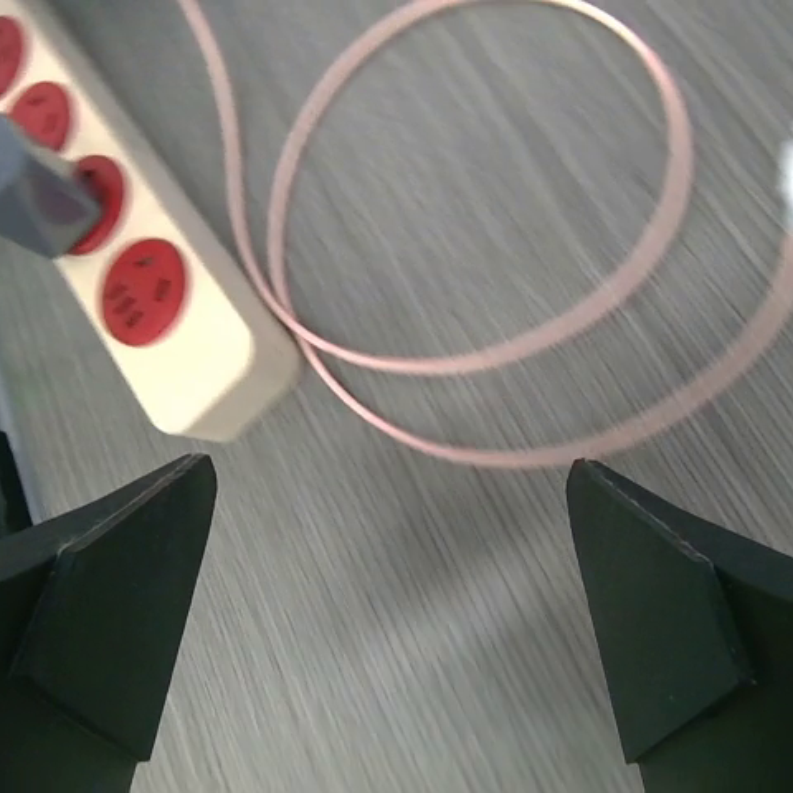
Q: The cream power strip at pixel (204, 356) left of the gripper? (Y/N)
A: Y
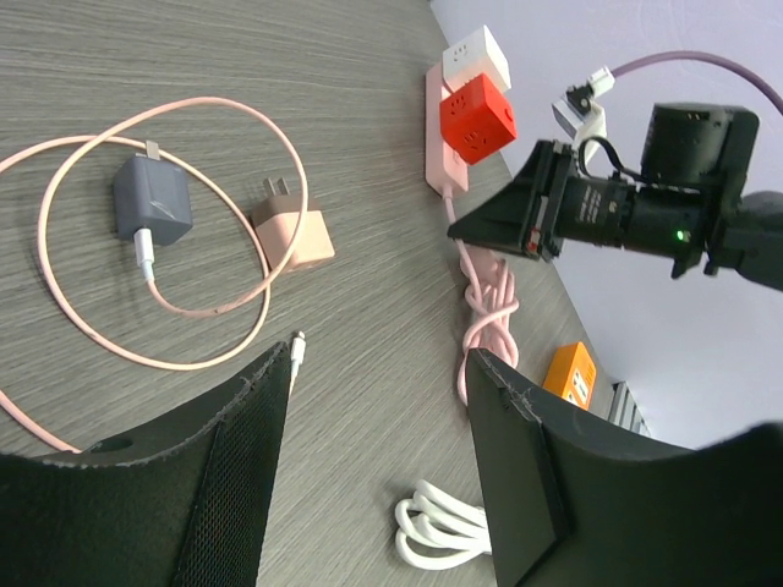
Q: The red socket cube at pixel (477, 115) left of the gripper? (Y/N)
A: N
